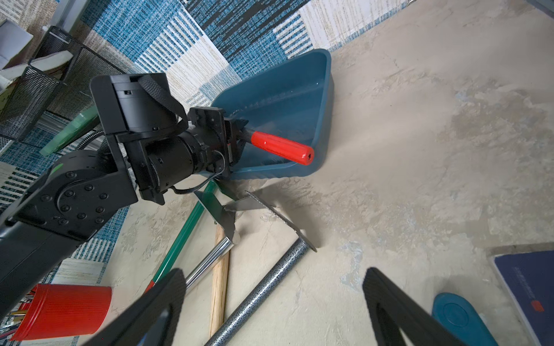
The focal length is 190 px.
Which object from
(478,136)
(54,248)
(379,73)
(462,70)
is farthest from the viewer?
(379,73)

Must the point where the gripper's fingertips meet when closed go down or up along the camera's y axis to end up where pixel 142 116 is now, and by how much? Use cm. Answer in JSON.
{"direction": "up", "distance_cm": 10.5}

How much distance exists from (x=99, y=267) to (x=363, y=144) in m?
0.910

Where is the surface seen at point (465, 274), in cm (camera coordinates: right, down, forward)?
(19.8, 9.9, 20.0)

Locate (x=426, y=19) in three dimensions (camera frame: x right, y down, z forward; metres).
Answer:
(0.288, -0.269, 0.365)

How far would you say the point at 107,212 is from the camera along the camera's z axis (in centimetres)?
20.1

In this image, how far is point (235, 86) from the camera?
0.514 m

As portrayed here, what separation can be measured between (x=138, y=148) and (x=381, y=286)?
24.4 centimetres

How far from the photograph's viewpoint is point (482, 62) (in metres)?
0.278

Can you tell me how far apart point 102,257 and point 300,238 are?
790 millimetres

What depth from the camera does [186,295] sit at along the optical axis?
1.319 feet

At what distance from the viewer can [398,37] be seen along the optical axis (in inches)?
15.08

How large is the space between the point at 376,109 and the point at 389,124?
0.039 metres

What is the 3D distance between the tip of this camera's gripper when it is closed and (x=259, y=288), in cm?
22.6

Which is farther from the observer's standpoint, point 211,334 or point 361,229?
point 211,334

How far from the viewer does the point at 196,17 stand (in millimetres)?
454

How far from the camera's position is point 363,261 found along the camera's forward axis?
25.4 cm

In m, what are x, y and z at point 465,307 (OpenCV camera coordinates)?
(0.174, 0.115, 0.176)

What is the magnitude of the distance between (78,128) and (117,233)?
1.399 ft

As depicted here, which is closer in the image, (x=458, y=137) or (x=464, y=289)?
(x=464, y=289)

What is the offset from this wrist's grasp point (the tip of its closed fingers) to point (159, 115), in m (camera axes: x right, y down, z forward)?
(-0.128, -0.109, 0.122)

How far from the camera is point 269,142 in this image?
0.311 meters

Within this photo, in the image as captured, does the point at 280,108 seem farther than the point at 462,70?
Yes

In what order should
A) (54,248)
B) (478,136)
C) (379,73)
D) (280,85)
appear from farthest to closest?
1. (280,85)
2. (379,73)
3. (478,136)
4. (54,248)

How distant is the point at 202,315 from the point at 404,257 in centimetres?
35.0

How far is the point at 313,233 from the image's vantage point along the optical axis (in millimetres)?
308

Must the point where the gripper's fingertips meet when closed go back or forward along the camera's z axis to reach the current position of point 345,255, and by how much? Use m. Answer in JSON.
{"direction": "forward", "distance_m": 0.174}
